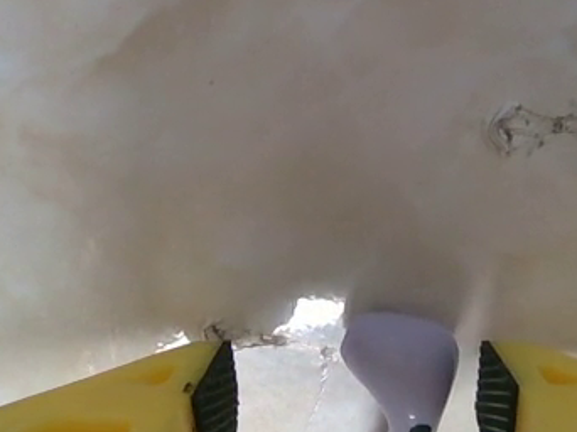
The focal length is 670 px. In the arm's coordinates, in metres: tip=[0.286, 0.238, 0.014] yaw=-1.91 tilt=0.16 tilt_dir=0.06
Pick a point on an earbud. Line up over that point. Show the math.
Earbud: at (405, 356)
Where the gripper would land: (360, 358)
Error right in the picture ≈ 0.006 m
Error up in the picture ≈ 0.001 m
Picture right, in the arm's axes = (cos(yaw), sin(yaw)) = (cos(-1.91), sin(-1.91)) = (-0.333, -0.943)
Picture up, in the arm's axes = (-sin(yaw), cos(yaw)) = (0.943, -0.333)
Move = error right * picture right + error up * picture up = 0.006 * (-0.333, -0.943) + 0.001 * (0.943, -0.333) = (-0.001, -0.006) m
Target = tip + move = (0.286, 0.238) + (-0.001, -0.006) = (0.285, 0.232) m
Distance to move = sqrt((-0.001)^2 + (-0.006)^2) = 0.006 m
Lined up before moving (within 0.02 m)? 0.006 < 0.02, so yes
